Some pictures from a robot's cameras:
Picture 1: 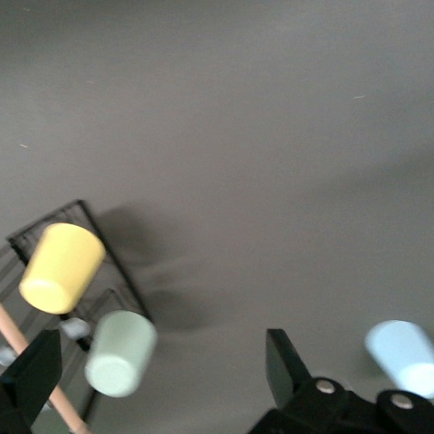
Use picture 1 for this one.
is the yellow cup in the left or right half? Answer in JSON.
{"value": "left"}
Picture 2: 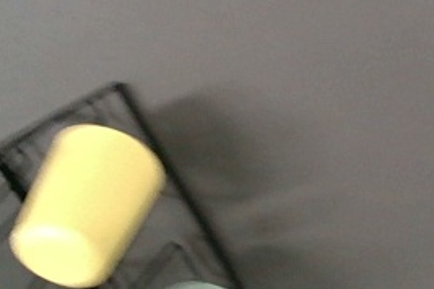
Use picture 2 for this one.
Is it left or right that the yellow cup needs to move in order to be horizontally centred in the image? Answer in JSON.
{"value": "right"}
